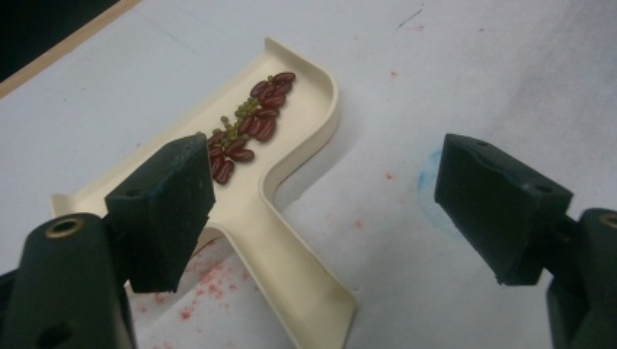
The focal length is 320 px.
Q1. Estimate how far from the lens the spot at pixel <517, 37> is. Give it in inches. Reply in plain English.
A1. The distance from the camera to the spot at pixel <517, 37> is 7.2 inches.

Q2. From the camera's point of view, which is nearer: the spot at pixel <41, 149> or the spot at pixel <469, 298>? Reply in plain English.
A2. Comparing the spot at pixel <41, 149> with the spot at pixel <469, 298>, the nearer to the camera is the spot at pixel <469, 298>.

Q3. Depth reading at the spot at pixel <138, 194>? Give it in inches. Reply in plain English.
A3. Looking through the camera, the spot at pixel <138, 194> is about 2.9 inches away.

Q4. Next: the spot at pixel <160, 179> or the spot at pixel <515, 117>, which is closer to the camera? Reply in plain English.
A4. Of the spot at pixel <160, 179> and the spot at pixel <515, 117>, the lower depth value goes to the spot at pixel <160, 179>.

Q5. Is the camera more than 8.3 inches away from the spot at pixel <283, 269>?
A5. No

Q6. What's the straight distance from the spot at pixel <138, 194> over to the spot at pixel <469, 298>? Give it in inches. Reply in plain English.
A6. In the real scene, the spot at pixel <138, 194> and the spot at pixel <469, 298> are separated by 4.8 inches, point to point.

